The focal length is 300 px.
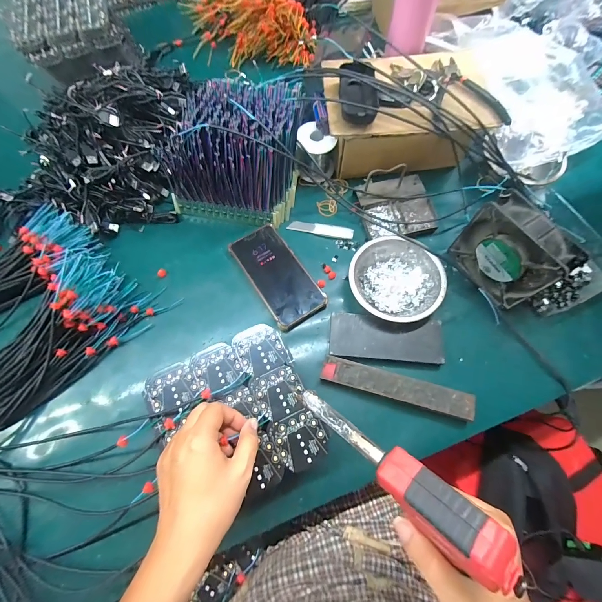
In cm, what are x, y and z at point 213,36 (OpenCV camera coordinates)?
(-18.3, -55.2, 63.0)

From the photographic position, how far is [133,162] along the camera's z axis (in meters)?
0.470

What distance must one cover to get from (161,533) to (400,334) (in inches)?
13.04

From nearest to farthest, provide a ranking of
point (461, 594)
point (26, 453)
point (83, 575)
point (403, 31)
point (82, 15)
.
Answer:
1. point (461, 594)
2. point (83, 575)
3. point (26, 453)
4. point (403, 31)
5. point (82, 15)

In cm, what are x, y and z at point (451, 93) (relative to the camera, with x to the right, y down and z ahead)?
(22.4, -30.9, 44.9)

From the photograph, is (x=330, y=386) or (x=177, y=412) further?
(x=330, y=386)

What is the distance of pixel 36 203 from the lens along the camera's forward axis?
1.584 ft

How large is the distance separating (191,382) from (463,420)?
1.102ft

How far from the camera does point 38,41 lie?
51.4 centimetres

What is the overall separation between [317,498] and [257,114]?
501mm

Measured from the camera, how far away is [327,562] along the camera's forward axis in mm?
348

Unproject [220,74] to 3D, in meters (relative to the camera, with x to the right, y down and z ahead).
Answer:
(-0.165, -0.465, 0.619)

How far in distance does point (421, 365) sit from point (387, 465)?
213 mm

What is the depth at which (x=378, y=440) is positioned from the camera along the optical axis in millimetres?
371

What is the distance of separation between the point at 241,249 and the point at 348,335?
0.204m

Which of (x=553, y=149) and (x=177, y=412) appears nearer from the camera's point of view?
(x=177, y=412)

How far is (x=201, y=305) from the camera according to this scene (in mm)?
437

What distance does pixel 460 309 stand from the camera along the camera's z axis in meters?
0.433

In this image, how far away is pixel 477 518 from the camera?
18.3cm

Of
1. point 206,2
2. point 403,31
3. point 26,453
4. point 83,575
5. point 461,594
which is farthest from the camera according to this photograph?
point 206,2

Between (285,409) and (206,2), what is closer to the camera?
(285,409)

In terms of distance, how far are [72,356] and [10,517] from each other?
0.600ft

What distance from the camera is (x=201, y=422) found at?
27.9 centimetres
